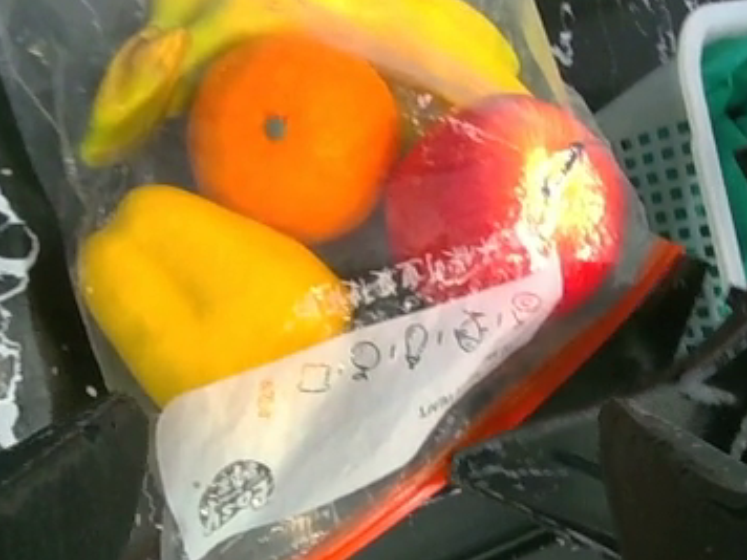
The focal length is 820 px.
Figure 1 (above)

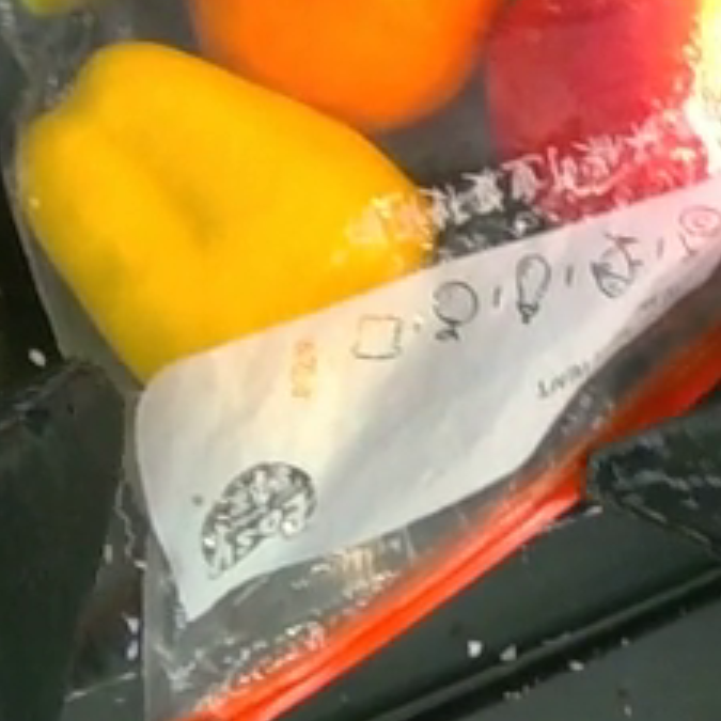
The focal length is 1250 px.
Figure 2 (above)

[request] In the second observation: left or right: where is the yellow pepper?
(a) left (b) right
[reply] (a) left
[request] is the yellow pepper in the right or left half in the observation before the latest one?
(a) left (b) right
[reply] (a) left
